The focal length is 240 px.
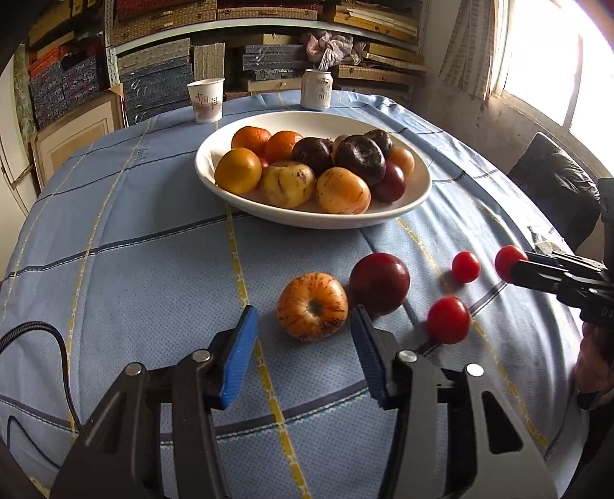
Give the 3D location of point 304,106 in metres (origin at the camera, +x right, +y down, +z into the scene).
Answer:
(0.002, -0.311, 0.431)

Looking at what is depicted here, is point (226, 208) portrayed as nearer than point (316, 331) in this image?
No

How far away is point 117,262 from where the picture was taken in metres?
0.16

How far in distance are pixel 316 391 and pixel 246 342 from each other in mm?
54

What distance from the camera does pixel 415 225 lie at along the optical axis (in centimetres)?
21.4

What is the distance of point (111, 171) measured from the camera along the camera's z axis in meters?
0.26

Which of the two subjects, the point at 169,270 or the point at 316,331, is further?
the point at 169,270

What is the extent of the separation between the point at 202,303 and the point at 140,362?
62 millimetres

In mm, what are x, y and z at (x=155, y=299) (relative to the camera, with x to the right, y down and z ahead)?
(-107, 33, 144)

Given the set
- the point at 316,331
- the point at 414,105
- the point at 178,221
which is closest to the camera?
the point at 316,331

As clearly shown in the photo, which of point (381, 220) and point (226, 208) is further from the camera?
point (226, 208)

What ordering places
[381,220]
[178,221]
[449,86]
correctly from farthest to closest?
[449,86] → [178,221] → [381,220]

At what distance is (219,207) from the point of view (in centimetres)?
20.9

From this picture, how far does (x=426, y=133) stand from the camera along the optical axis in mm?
415

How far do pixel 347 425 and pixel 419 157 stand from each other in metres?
0.28

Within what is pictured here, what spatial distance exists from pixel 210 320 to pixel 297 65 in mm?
1395

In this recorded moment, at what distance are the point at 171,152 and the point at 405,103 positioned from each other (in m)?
1.70

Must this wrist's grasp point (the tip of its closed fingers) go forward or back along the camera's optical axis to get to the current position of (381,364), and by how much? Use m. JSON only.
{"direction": "back", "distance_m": 0.056}

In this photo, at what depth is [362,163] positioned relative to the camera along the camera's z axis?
0.18m

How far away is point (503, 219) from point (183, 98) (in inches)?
53.95

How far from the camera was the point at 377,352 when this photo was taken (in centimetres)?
8.0

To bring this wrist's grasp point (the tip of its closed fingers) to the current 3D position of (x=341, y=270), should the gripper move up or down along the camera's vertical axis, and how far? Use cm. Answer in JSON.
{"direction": "up", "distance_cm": 2.2}

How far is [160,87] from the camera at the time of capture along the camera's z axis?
814 mm

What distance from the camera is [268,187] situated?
0.17 metres

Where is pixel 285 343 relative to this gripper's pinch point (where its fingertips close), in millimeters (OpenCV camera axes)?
(-11, 19, 4)

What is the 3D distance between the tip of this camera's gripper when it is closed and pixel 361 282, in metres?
0.04

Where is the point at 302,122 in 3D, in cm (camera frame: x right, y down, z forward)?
(-0.1, -19.4, 31.2)
